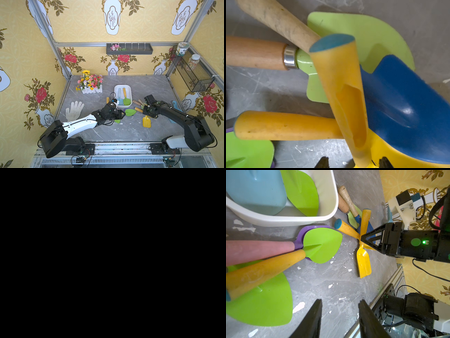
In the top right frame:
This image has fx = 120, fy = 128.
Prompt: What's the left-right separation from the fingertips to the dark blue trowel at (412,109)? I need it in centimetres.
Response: right by 4.8 cm

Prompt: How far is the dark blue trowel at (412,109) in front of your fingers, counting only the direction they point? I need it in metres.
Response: 0.016 m

